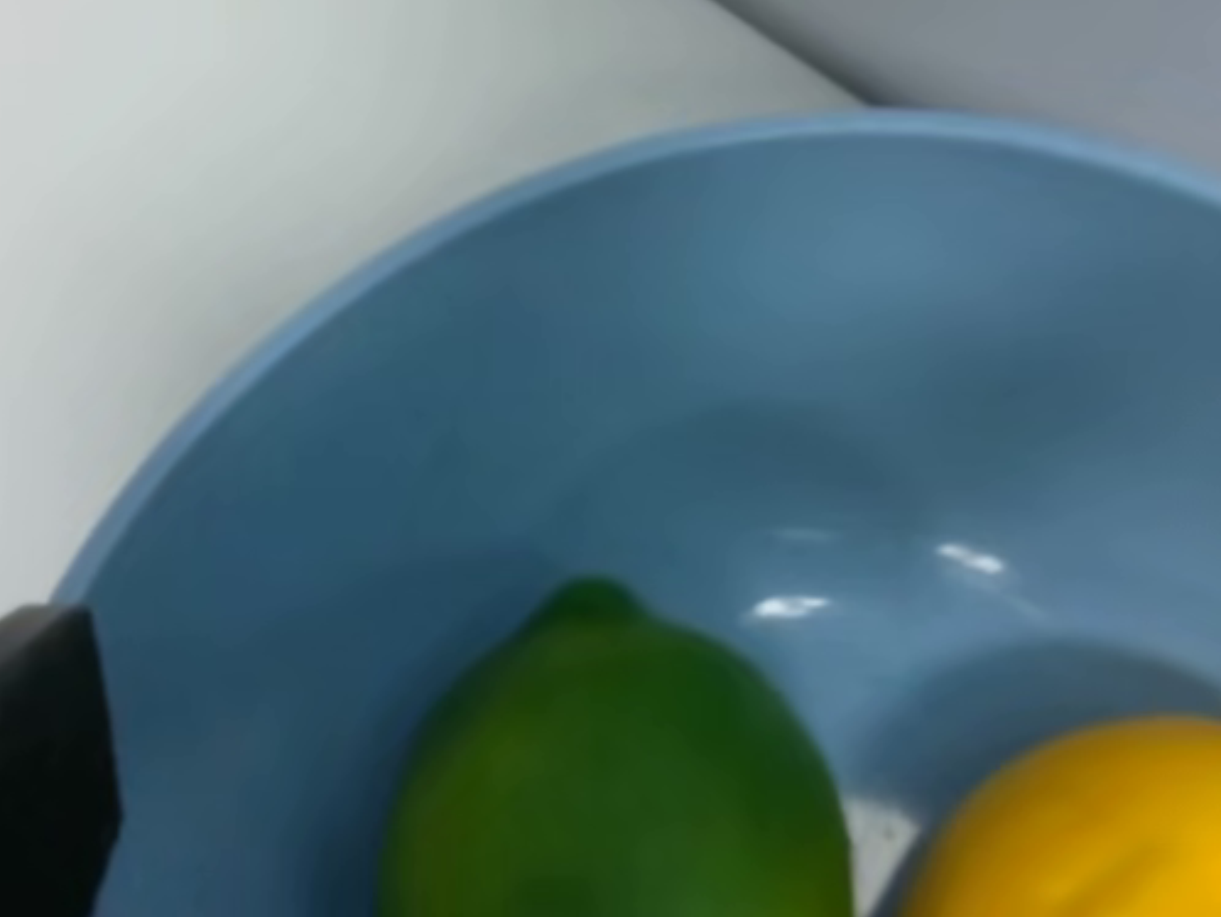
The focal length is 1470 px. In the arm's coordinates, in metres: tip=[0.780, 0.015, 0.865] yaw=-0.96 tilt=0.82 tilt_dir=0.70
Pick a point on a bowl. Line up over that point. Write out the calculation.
Bowl: pixel (1006, 430)
Spot straight below the gripper: (773, 824)
Error right in the picture ≈ 0.037 m
Error up in the picture ≈ 0.060 m
Picture right, in the arm's axes = (cos(yaw), sin(yaw)) = (cos(-0.96), sin(-0.96)) = (0.574, -0.819)
Picture up, in the arm's axes = (-sin(yaw), cos(yaw)) = (0.819, 0.574)
Move = error right × picture right + error up × picture up = 0.037 × (0.574, -0.819) + 0.060 × (0.819, 0.574) = (0.070, 0.004) m
Goal = tip + move = (0.780, 0.015) + (0.070, 0.004) = (0.850, 0.019) m
Length of the move = √(0.070² + 0.004²) = 0.070 m
Lined up to begin with (within 0.02 m)? 0.070 ≥ 0.02, so no
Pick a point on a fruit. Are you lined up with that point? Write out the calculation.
Fruit: pixel (1146, 822)
Spot straight below the gripper: (773, 824)
Error right in the picture ≈ 0.043 m
Error up in the picture ≈ -0.001 m
Picture right, in the arm's axes = (cos(yaw), sin(yaw)) = (cos(-0.96), sin(-0.96)) = (0.574, -0.819)
Picture up, in the arm's axes = (-sin(yaw), cos(yaw)) = (0.819, 0.574)
Move = error right × picture right + error up × picture up = 0.043 × (0.574, -0.819) + (-0.001) × (0.819, 0.574) = (0.024, -0.036) m
Goal = tip + move = (0.780, 0.015) + (0.024, -0.036) = (0.804, -0.021) m
Length of the move = √(0.024² + (-0.036)²) = 0.043 m
Lined up (within 0.02 m)? 0.043 ≥ 0.02, so no
